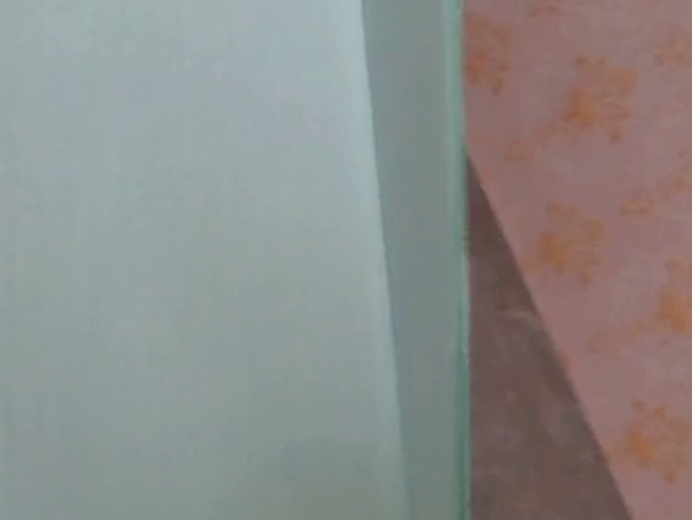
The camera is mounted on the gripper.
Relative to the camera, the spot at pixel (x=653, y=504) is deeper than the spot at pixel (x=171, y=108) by 0.434 m.
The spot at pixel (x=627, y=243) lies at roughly 0.570 m from the camera.
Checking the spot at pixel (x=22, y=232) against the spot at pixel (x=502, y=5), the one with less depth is the spot at pixel (x=22, y=232).
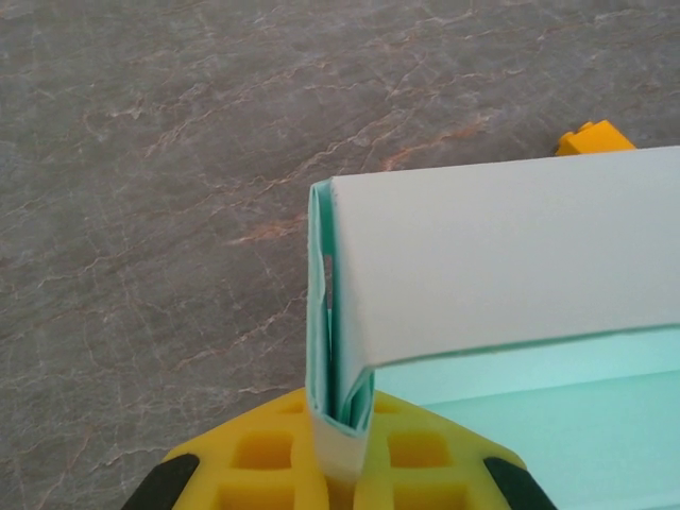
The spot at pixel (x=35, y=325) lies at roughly 0.208 m from the camera.
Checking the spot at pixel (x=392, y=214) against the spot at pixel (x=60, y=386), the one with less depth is the spot at pixel (x=392, y=214).
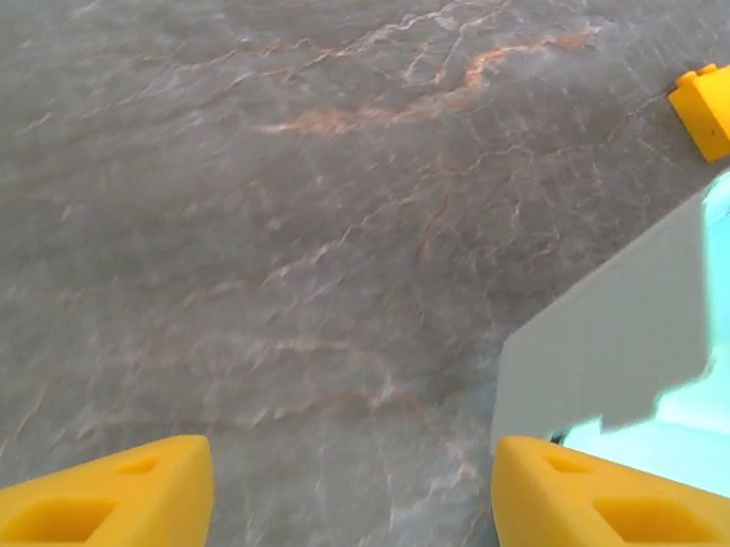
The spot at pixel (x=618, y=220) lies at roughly 0.250 m from the camera.
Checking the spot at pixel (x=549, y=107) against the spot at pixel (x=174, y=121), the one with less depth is the spot at pixel (x=174, y=121).
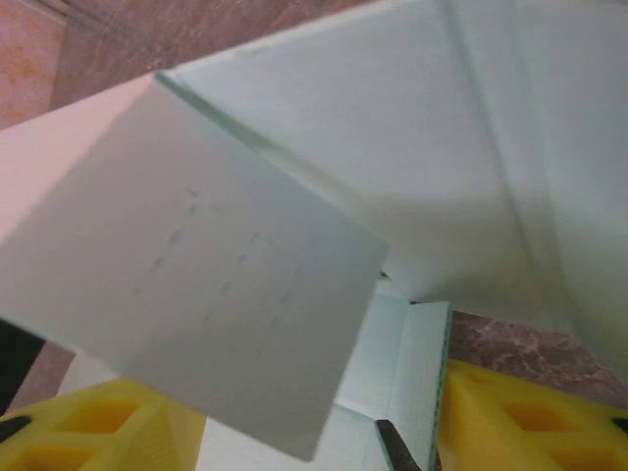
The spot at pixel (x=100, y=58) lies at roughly 0.439 m from the camera.
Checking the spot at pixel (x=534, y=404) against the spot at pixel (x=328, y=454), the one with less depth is the spot at pixel (x=534, y=404).
